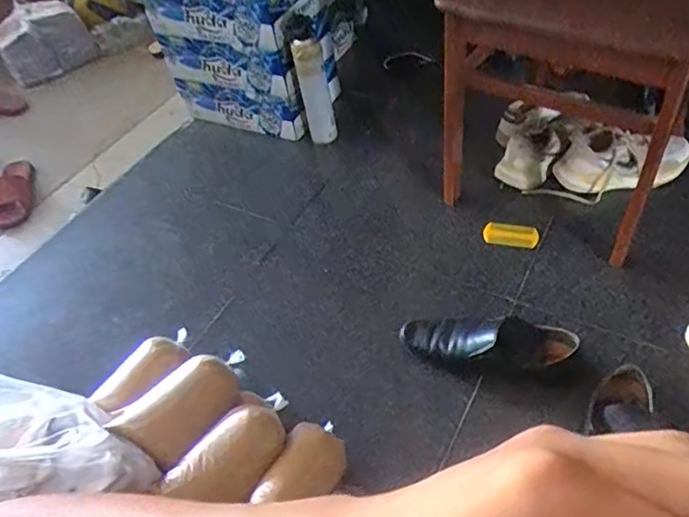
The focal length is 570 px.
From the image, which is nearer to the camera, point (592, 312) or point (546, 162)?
point (592, 312)

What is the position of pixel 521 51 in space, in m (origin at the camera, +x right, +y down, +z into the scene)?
(0.417, -0.488, 1.316)

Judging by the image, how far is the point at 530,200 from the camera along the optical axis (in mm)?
1219

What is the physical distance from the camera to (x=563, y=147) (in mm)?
1216

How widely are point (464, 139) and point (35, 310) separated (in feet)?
3.07

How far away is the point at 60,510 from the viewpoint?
29.2 centimetres

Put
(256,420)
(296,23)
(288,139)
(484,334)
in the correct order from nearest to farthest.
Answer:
1. (256,420)
2. (484,334)
3. (296,23)
4. (288,139)

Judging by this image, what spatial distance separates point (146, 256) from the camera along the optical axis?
1.22 metres

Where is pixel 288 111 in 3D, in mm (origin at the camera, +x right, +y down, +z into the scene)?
(-142, -374, 1471)

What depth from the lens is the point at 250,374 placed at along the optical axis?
1001mm

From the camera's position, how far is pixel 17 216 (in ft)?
5.08

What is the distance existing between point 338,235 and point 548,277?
43.8 centimetres

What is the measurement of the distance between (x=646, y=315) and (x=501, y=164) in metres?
0.45

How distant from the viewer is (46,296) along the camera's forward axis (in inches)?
47.45

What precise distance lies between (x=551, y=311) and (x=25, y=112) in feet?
5.84

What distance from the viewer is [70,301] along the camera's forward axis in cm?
118.7

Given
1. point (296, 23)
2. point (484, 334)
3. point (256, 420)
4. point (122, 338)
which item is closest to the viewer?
point (256, 420)

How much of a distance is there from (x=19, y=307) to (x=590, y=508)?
1267mm

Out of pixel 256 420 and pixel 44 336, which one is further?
pixel 44 336

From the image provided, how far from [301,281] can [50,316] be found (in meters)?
0.50

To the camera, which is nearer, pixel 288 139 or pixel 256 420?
pixel 256 420

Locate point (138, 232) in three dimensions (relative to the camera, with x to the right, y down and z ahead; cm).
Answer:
(-44.4, -5.7, 128.0)

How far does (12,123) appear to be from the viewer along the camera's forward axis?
1.92m
